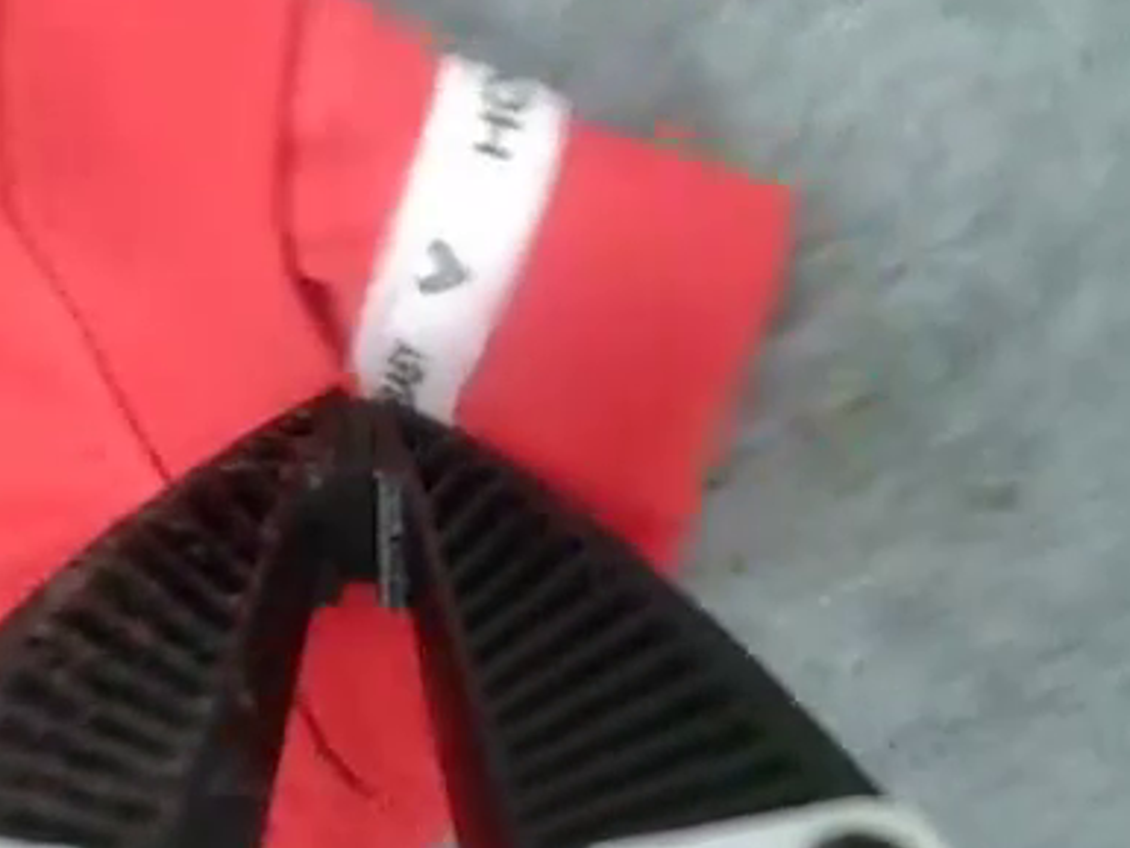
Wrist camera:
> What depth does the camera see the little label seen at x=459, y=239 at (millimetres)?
About 116 millimeters.
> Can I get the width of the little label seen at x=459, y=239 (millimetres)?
About 12 millimeters, judging by the image.
